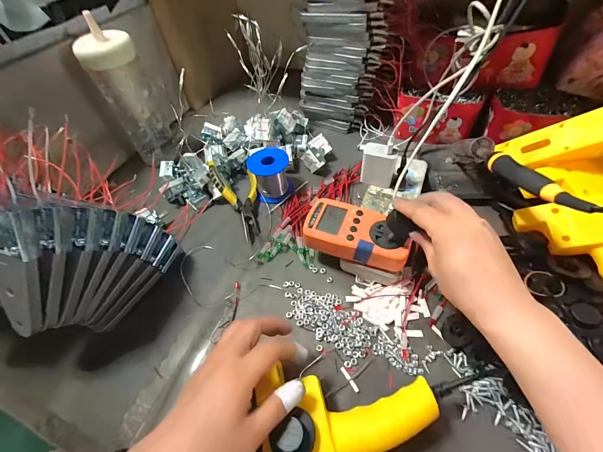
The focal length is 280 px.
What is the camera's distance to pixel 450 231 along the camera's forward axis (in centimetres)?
24.0

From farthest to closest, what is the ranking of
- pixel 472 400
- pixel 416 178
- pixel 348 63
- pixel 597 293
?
pixel 348 63
pixel 416 178
pixel 597 293
pixel 472 400

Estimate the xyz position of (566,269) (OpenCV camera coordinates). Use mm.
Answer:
(310, 50, 337)

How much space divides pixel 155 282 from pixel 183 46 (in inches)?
21.74

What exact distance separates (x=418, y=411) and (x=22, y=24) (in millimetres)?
695

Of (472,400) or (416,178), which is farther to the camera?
(416,178)

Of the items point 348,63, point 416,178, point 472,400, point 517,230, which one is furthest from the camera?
point 348,63

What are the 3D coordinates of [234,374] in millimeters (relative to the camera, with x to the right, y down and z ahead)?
(-53, 118, 227)

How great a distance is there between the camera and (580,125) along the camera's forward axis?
357mm

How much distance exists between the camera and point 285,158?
0.46 metres

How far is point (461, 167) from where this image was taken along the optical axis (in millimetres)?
491

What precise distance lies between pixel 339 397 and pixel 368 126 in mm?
490

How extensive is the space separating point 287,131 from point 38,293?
16.88 inches

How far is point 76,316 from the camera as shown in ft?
1.06

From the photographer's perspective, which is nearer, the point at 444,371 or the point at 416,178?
the point at 444,371

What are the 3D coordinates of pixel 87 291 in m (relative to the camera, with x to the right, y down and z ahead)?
(-0.241, 0.074, 0.319)

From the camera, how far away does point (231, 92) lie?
0.75 metres

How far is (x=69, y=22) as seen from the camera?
1.547 ft

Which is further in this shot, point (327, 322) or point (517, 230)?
point (517, 230)

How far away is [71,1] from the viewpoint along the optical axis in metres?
0.47

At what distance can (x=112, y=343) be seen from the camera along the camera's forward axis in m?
0.36

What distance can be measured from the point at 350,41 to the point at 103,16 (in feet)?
1.47

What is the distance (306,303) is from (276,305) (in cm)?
3.8
